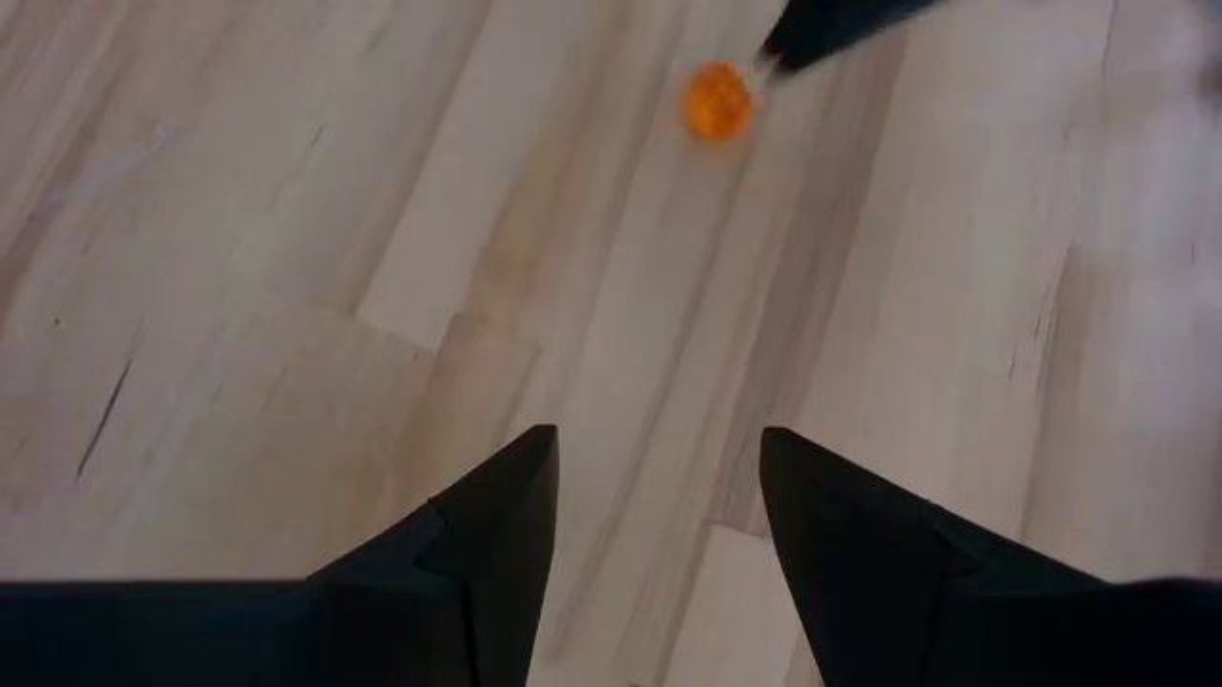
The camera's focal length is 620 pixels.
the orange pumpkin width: 2 cm
